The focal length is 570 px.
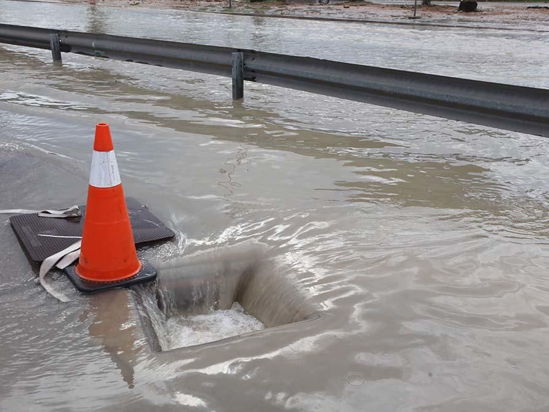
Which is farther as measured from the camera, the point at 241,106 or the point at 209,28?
the point at 209,28

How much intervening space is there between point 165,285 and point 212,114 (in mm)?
4544

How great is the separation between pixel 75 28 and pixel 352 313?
18.9m

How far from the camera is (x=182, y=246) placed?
3830mm

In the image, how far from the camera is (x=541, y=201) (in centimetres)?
476

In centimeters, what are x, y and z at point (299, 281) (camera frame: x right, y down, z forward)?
(15, 45, 340)

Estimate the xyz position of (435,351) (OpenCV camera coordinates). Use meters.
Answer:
(0.76, 0.69, 2.71)

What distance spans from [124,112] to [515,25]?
19.8 metres

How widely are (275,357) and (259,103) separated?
6179mm

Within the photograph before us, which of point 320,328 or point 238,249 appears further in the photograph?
point 238,249

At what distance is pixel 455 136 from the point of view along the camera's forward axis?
685 cm

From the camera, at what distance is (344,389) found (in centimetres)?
245

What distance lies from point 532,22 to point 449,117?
2067 centimetres

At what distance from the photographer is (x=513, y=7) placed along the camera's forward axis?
3226cm

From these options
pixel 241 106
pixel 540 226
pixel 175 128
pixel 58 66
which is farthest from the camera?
pixel 58 66

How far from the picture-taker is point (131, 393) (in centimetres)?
243

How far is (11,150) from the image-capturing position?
5.79 meters

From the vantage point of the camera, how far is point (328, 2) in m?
34.5

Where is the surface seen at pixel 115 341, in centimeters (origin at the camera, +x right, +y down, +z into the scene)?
(-77, 66, 279)

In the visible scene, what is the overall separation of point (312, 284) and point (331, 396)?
1.01 m

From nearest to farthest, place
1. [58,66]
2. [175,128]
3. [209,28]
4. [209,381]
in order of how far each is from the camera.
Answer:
1. [209,381]
2. [175,128]
3. [58,66]
4. [209,28]

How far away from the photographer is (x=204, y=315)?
339cm

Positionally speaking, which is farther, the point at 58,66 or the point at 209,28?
the point at 209,28
